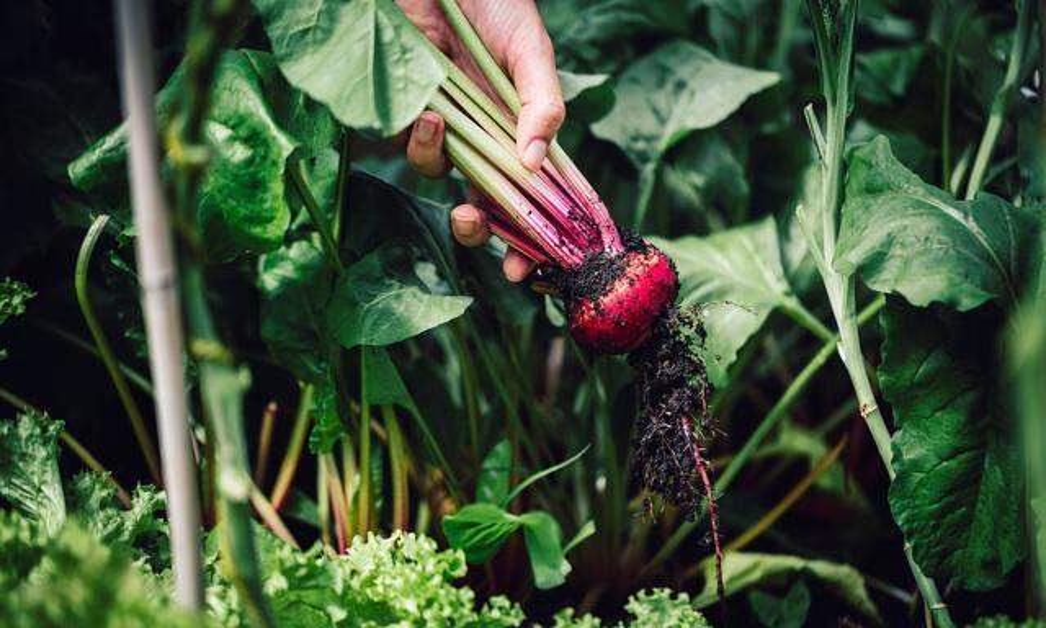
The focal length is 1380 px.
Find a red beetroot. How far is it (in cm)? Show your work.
Position in the image: (625, 301)
Endpoints: (582, 344), (667, 257)
Size in pixels = sqrt((667 - 582)**2 + (344 - 257)**2) = 122 px
Physical size ~ 5.6 cm
Depth = focal length * physical size / size in pixels = 1380 * 5.6 / 122 = 63.3 cm
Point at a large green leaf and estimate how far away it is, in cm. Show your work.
Position in the image: (952, 447)
Endpoints: (929, 313), (974, 587)
Size in pixels = sqrt((974 - 929)**2 + (587 - 313)**2) = 278 px
Physical size ~ 12.2 cm
Depth = focal length * physical size / size in pixels = 1380 * 12.2 / 278 = 60.6 cm
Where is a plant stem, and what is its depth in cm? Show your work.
Position in the image: (107, 349)
Endpoints: (87, 231), (156, 483)
Size in pixels = sqrt((156 - 87)**2 + (483 - 231)**2) = 261 px
Physical size ~ 12.6 cm
Depth = focal length * physical size / size in pixels = 1380 * 12.6 / 261 = 66.6 cm
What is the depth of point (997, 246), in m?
0.601
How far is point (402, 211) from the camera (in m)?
0.702
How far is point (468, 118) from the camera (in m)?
0.652
